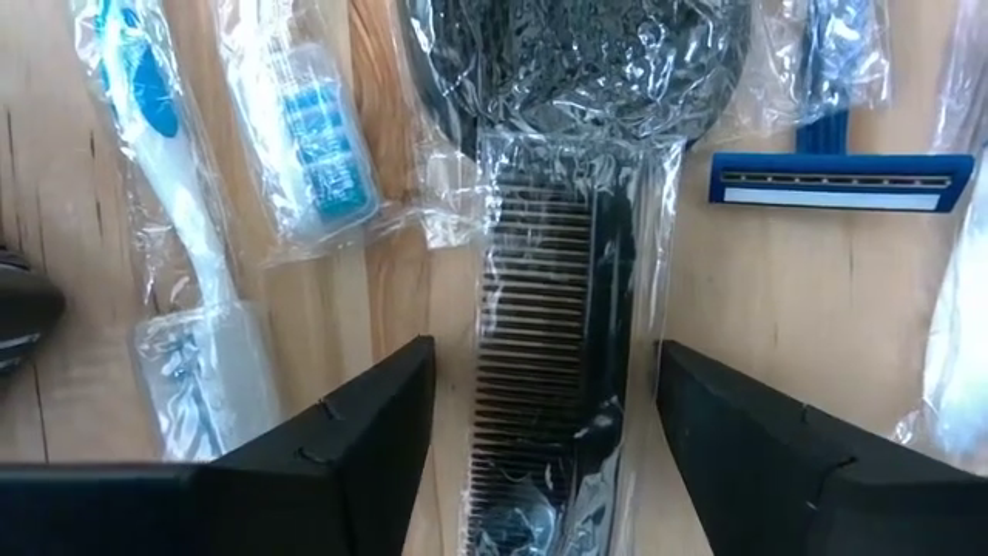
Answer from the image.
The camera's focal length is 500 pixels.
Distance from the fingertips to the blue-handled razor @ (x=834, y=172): 6.9 cm.
